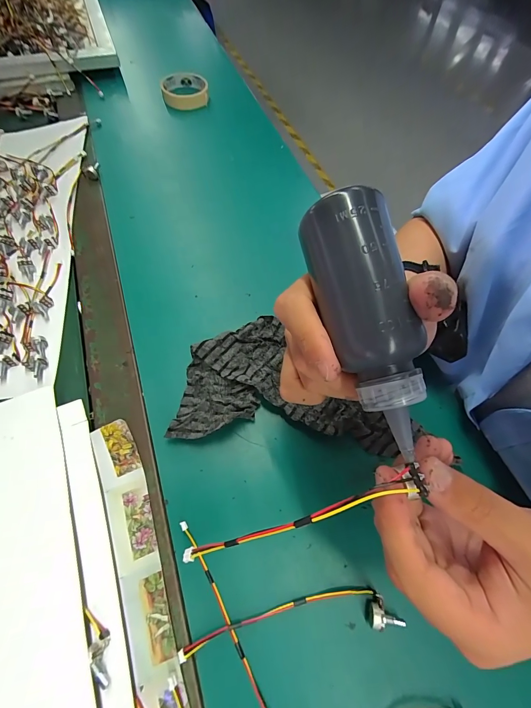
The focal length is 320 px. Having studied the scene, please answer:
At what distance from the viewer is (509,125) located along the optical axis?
0.860 feet

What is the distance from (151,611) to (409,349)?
26.4 centimetres

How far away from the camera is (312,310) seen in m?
0.16

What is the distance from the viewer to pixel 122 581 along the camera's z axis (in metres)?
0.25

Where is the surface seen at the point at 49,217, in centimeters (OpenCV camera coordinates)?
(-29.6, -18.7, 43.4)

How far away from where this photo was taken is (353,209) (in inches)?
5.42

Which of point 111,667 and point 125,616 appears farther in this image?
point 125,616

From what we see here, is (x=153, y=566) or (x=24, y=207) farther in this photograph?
(x=24, y=207)

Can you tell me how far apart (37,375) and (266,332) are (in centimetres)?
24.6

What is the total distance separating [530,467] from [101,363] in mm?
403

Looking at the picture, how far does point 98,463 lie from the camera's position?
283 mm

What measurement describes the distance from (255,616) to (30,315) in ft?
1.27

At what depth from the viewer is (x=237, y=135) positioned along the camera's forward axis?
60.8 centimetres

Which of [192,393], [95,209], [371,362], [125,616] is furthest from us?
[95,209]

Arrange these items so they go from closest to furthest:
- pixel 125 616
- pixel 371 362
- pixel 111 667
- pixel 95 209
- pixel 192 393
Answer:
pixel 371 362 → pixel 111 667 → pixel 125 616 → pixel 192 393 → pixel 95 209

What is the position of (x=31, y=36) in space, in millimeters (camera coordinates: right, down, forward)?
(-446, -606, 603)

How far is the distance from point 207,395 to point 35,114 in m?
0.66

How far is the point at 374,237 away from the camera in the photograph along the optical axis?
0.14m

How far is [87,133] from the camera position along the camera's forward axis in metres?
0.54

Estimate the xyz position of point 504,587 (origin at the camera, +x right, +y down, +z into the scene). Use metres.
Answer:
(0.106, 0.104, 0.140)

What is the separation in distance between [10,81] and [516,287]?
853mm

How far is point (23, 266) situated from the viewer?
0.40 meters

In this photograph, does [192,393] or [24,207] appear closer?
[192,393]
